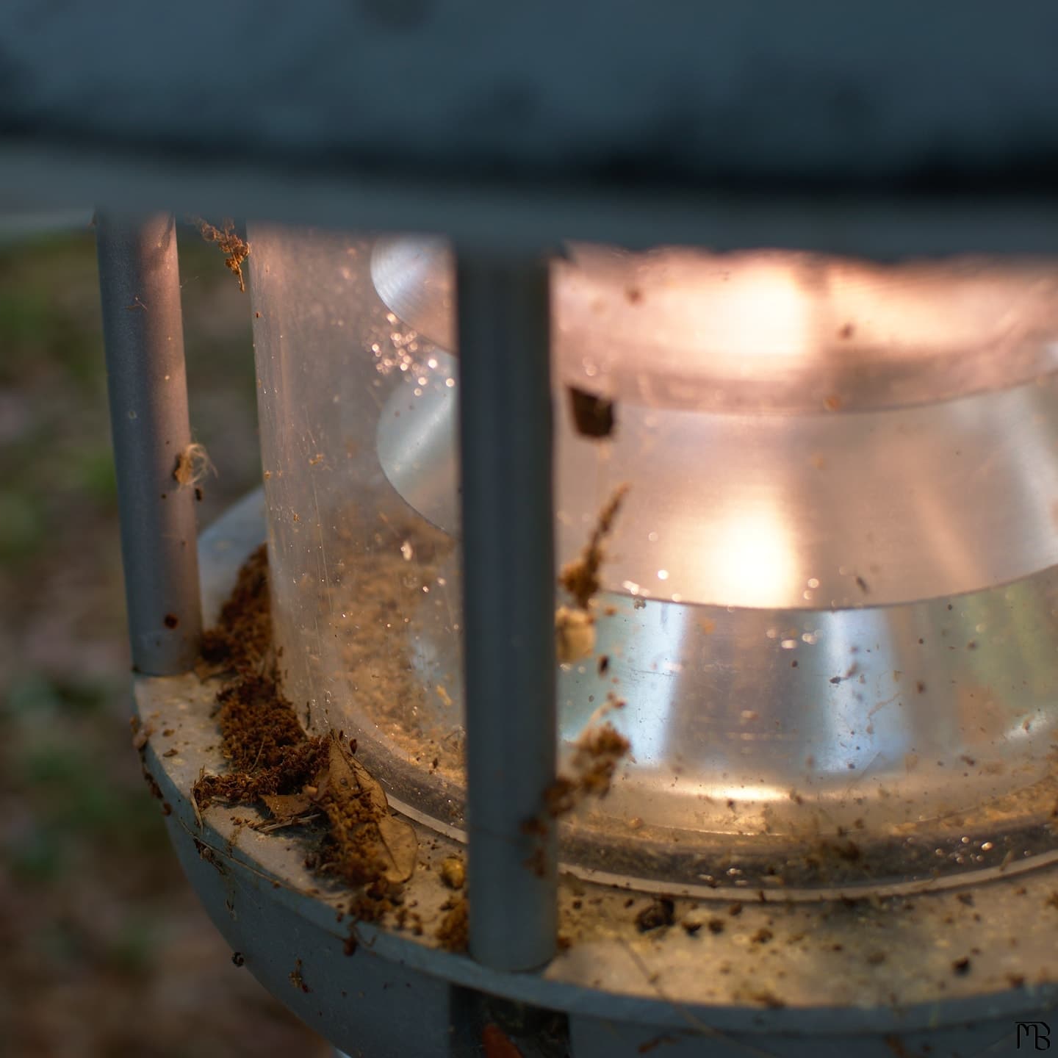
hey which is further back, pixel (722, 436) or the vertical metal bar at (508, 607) Pixel (722, 436).
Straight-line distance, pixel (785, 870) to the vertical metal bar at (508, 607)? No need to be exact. 10cm.
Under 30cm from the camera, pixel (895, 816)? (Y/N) N.
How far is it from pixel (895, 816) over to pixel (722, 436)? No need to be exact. 8cm.
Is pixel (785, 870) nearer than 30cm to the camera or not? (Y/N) N.
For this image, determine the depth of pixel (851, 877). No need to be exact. 48cm.
